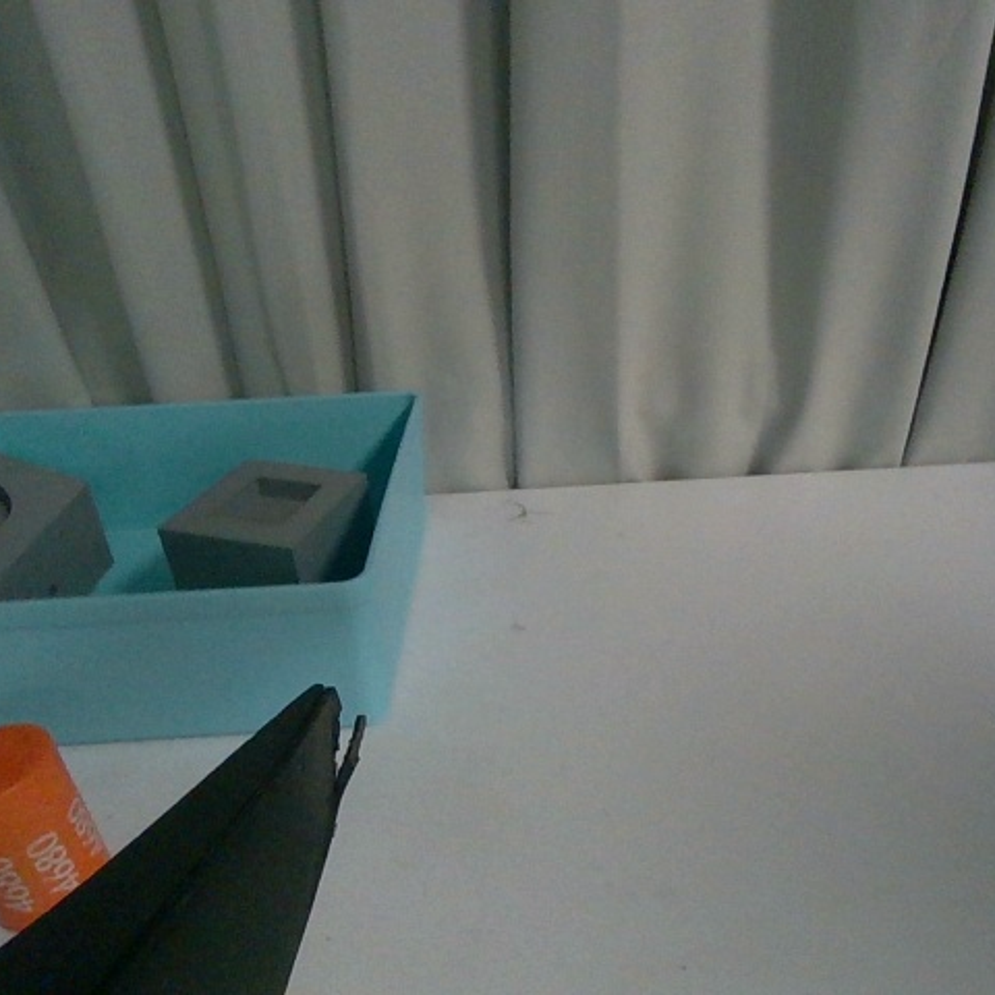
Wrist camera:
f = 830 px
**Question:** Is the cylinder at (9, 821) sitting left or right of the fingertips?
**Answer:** Left for the cylinder at (9, 821).

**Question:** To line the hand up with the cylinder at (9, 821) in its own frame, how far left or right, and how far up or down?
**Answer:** It's 9.3 inches to the left and 8.1 inches down.

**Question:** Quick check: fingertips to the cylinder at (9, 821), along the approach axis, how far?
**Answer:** Roughly 5.7 inches ahead of the tips.

